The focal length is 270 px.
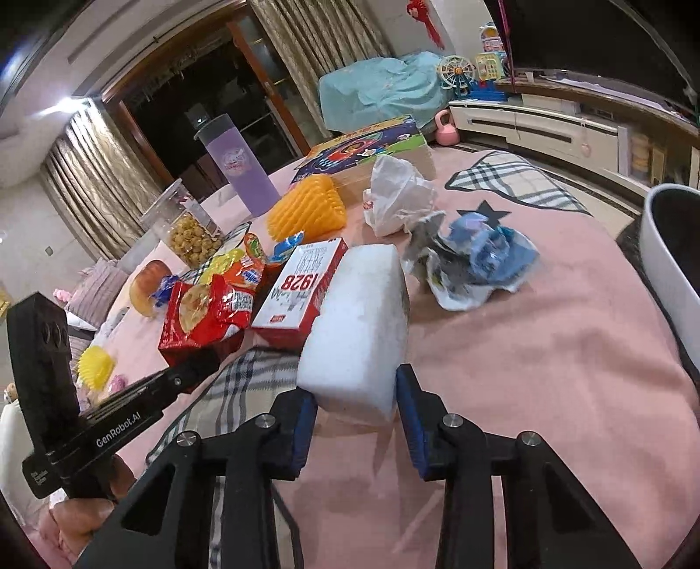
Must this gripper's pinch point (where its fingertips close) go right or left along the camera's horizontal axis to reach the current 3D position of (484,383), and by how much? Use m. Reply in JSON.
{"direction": "right", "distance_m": 0.061}

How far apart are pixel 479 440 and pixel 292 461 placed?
0.175 feet

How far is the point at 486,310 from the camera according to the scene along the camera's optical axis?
141 mm

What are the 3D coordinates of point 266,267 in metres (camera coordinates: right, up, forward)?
(-0.076, 0.028, 0.218)

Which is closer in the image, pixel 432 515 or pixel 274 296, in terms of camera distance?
pixel 432 515

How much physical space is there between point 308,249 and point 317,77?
2.51m

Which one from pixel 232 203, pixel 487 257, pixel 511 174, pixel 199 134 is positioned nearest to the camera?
pixel 487 257

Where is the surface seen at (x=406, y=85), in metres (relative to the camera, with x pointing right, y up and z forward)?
(0.336, 1.420, 1.339)

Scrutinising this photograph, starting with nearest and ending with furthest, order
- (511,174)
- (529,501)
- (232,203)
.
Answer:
(529,501), (511,174), (232,203)

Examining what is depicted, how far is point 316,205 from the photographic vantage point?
241 mm

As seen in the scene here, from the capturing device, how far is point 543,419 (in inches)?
3.55

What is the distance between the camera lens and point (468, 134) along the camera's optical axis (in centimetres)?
141.9

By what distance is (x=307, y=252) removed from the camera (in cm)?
21.1

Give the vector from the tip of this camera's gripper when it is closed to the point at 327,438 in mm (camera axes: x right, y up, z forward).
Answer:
(-16, -37, 1)

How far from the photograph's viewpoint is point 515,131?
1.03 m

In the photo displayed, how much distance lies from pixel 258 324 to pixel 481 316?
14.3 cm

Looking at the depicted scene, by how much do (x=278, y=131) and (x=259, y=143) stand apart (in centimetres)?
30.0

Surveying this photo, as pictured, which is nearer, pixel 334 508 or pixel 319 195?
pixel 334 508

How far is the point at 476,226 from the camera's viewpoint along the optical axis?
0.14 meters

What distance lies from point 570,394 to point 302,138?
2776 millimetres

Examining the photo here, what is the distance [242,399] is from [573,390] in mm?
202

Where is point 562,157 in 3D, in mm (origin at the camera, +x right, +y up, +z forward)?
(970, 672, 849)

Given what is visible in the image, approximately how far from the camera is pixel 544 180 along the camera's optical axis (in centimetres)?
19.5

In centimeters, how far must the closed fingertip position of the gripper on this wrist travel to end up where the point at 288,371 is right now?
6.3

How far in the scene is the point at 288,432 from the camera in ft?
0.24

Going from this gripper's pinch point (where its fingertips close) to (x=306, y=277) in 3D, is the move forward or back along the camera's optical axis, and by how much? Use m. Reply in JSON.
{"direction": "forward", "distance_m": 0.064}

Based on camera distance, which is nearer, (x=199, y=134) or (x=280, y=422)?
(x=280, y=422)
